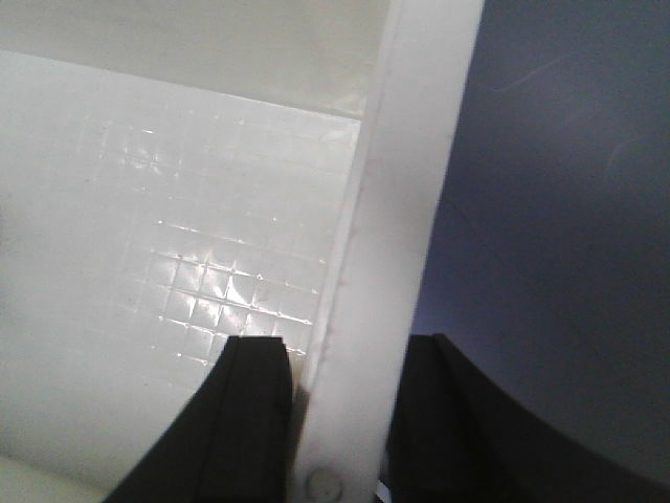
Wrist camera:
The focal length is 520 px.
**What's the distance to point (x=298, y=27) from the camera position? Report lengths in inches.**
8.4 inches

**Work out how far point (x=83, y=416) is from the camera's viewpoint. Report lengths in inches.**
12.8 inches

**In this picture, how far from the camera is point (x=371, y=265)? Report lengths in inches.**
3.5 inches

**In this picture, how far from the camera is point (x=207, y=206)? Report lengths in inches.**
13.0 inches

**Where along the depth axis is point (x=62, y=310), counting from the camera? Report lengths in inches.**
13.2 inches

